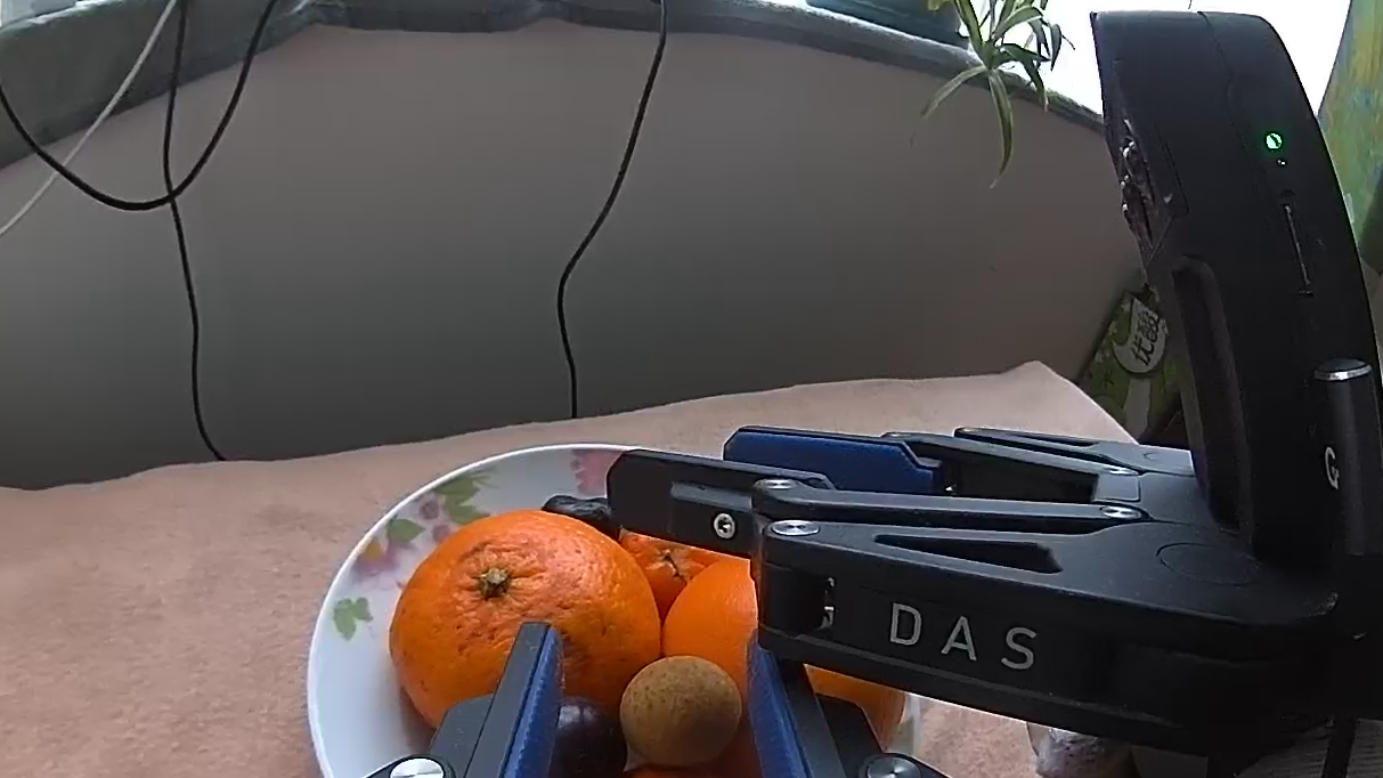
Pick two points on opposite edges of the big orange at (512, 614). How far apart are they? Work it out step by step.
True size ≈ 7.0 cm
Edges: (390, 625), (654, 603)
Apparent size = √((654 − 390)² + (625 − 603)²) = 265 px
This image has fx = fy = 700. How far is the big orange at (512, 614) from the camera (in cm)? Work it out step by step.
Distance = focal length × true size / apparent size = 700 × 7.0 / 265 = 18.5 cm
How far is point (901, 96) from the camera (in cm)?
42.6
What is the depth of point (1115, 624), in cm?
6.6
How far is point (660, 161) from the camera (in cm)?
39.3
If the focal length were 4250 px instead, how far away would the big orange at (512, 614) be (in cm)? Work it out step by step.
Distance = focal length × true size / apparent size = 4250 × 7.0 / 265 = 112.3 cm
